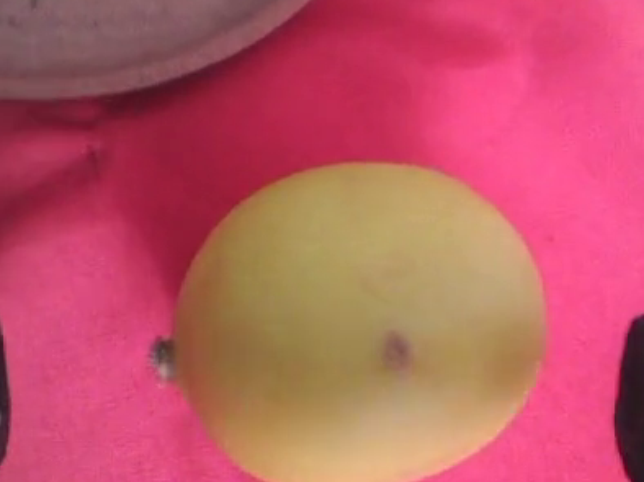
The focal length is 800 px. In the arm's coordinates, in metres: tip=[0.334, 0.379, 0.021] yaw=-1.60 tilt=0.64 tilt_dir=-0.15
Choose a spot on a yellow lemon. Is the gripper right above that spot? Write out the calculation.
Yellow lemon: pixel (363, 327)
Where the gripper would land: (306, 360)
Offset right in the picture ≈ 0.008 m
Offset up in the picture ≈ 0.004 m
Picture right, in the arm's axes = (cos(yaw), sin(yaw)) = (cos(-1.60), sin(-1.60)) = (-0.029, -1.000)
Picture up, in the arm's axes = (-sin(yaw), cos(yaw)) = (1.000, -0.029)
Move = offset right · picture right + offset up · picture up = 0.008 · (-0.029, -1.000) + 0.004 · (1.000, -0.029) = (0.004, -0.008) m
Goal = tip + move = (0.334, 0.379) + (0.004, -0.008) = (0.338, 0.371) m
Distance to move = √(0.004² + (-0.008)²) = 0.009 m
Lined up (within 0.02 m)? 0.009 < 0.02, so yes
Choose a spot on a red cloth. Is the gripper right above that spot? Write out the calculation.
Red cloth: pixel (510, 31)
Where the gripper would land: (306, 360)
Offset right in the picture ≈ 0.050 m
Offset up in the picture ≈ 0.073 m
Picture right, in the arm's axes = (cos(yaw), sin(yaw)) = (cos(-1.60), sin(-1.60)) = (-0.029, -1.000)
Picture up, in the arm's axes = (-sin(yaw), cos(yaw)) = (1.000, -0.029)
Move = offset right · picture right + offset up · picture up = 0.050 · (-0.029, -1.000) + 0.073 · (1.000, -0.029) = (0.072, -0.052) m
Goal = tip + move = (0.334, 0.379) + (0.072, -0.052) = (0.406, 0.327) m
Distance to move = √(0.072² + (-0.052)²) = 0.089 m
Lined up (within 0.02 m)? 0.089 ≥ 0.02, so no
